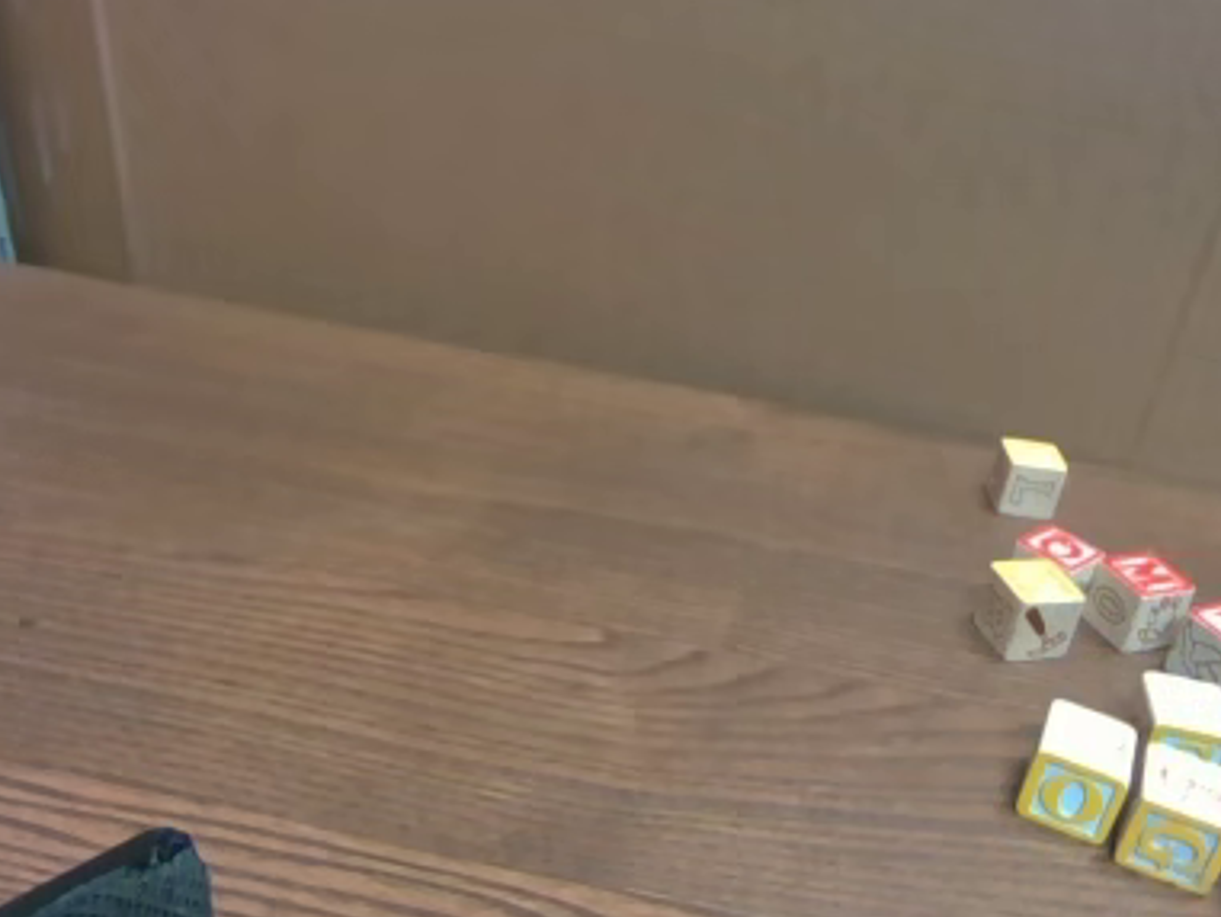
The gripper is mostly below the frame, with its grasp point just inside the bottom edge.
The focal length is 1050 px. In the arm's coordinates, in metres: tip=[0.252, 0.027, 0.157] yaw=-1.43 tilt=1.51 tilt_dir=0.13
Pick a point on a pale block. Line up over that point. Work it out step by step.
Pale block: pixel (1075, 787)
Spot straight below the gripper: below the image
Gap right in the image ≈ 0.131 m
Gap up in the image ≈ 0.184 m
Image right, in the arm's axes = (cos(yaw), sin(yaw)) = (cos(-1.43), sin(-1.43)) = (0.140, -0.990)
Image up, in the arm's axes = (-sin(yaw), cos(yaw)) = (0.990, 0.140)
Move = gap right · image right + gap up · image up = 0.131 · (0.140, -0.990) + 0.184 · (0.990, 0.140) = (0.200, -0.104) m
Target = tip + move = (0.252, 0.027) + (0.200, -0.104) = (0.452, -0.077) m
Length of the move = √(0.200² + (-0.104)²) = 0.225 m
Lined up to begin with (within 0.02 m)? 0.225 ≥ 0.02, so no
